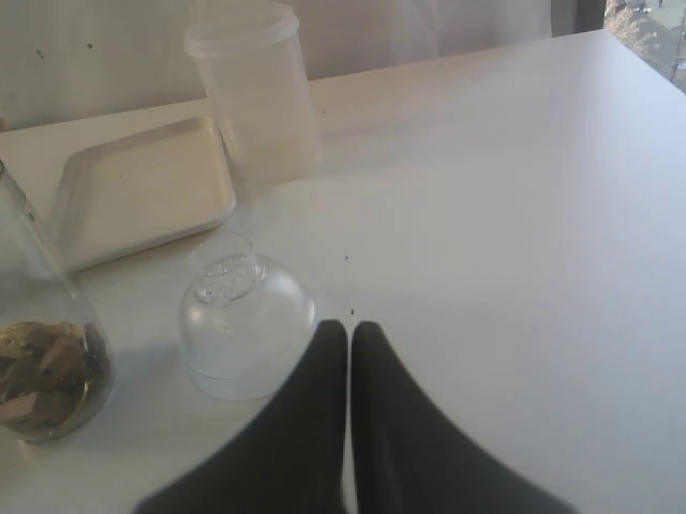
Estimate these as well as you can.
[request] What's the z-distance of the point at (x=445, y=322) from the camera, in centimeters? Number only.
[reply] 33.7
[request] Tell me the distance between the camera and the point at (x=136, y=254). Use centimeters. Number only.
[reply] 45.7
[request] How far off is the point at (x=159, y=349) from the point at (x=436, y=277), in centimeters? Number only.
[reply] 19.8
